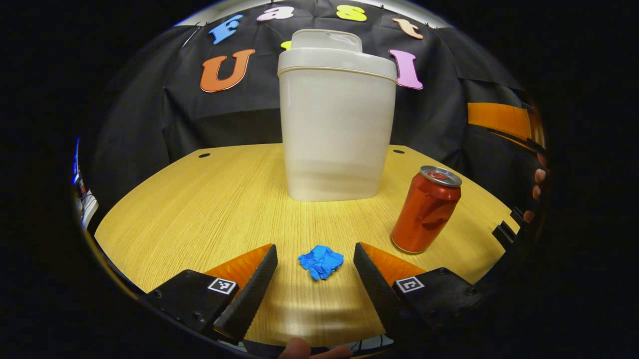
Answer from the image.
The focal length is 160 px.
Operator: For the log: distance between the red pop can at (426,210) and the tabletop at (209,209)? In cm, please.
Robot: 34.6cm
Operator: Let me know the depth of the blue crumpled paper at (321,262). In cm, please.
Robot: 15.7cm
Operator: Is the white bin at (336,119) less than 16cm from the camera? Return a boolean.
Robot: false
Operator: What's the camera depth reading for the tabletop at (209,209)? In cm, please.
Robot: 25.5cm
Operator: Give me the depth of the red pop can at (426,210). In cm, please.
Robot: 14.2cm
